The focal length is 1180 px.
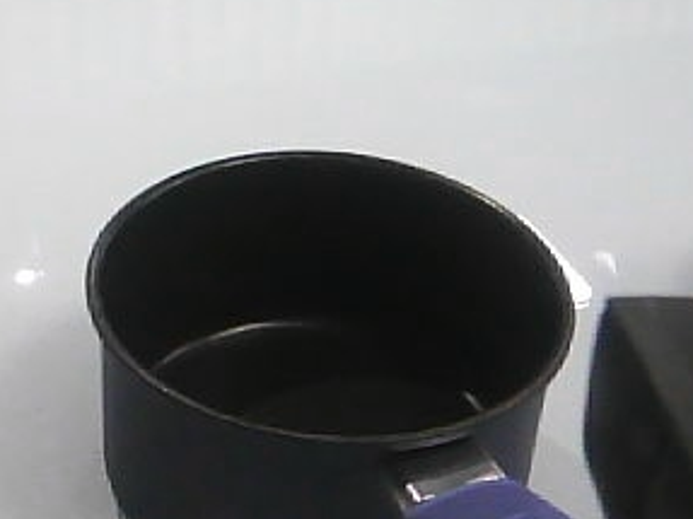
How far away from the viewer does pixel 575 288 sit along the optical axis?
57.3cm

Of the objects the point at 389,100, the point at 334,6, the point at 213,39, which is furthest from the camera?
the point at 334,6

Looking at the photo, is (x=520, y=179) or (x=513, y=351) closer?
(x=513, y=351)

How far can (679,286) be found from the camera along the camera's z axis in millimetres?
583

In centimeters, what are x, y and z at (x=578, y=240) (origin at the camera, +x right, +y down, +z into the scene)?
(11.5, -1.1, 60.7)

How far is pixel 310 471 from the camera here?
0.36m

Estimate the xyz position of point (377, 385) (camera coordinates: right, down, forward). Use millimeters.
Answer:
(13, 51, 505)

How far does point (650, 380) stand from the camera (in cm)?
9.9

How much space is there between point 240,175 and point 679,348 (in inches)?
15.24

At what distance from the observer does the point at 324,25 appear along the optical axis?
0.80m

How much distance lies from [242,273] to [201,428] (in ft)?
0.49

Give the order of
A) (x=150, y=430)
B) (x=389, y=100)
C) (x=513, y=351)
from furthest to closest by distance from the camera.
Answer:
(x=389, y=100) → (x=513, y=351) → (x=150, y=430)

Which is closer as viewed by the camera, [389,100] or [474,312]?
[474,312]

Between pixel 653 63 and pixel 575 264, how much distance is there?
0.842ft

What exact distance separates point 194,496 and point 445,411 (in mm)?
139

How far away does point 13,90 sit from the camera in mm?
686

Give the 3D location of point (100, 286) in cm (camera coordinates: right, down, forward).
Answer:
(-8.5, 0.9, 41.1)

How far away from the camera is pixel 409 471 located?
360 millimetres

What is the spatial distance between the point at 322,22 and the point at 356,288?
1.094 ft

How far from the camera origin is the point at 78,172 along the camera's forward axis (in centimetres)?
61.8

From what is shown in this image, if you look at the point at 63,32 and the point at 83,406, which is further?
the point at 63,32

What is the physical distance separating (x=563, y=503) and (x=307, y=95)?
33.0 cm

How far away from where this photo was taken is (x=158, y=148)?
0.65m
